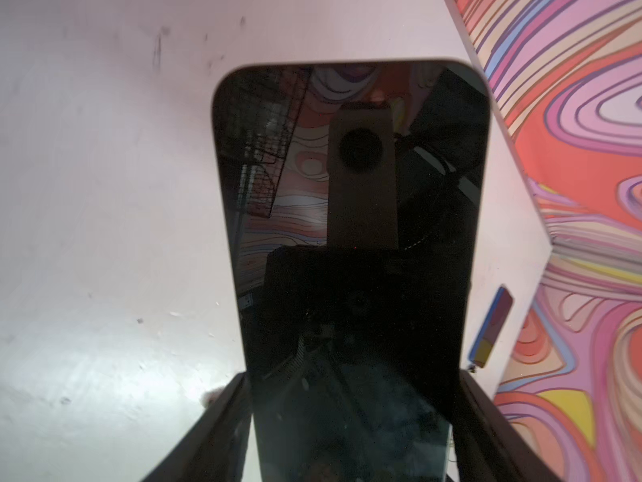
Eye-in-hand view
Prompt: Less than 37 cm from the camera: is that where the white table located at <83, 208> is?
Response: yep

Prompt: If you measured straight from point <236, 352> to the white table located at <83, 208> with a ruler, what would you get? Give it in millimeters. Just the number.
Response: 134

